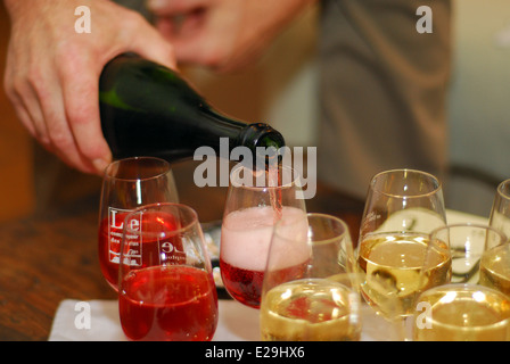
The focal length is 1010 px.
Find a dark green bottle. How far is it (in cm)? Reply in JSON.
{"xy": [165, 115], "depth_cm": 79.7}
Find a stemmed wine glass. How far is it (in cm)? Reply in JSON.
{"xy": [400, 239], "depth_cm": 69.5}
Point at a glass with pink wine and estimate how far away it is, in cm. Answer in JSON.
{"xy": [254, 225], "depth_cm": 70.1}
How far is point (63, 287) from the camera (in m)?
0.804
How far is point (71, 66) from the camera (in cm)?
80.2
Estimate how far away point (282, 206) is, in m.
0.706
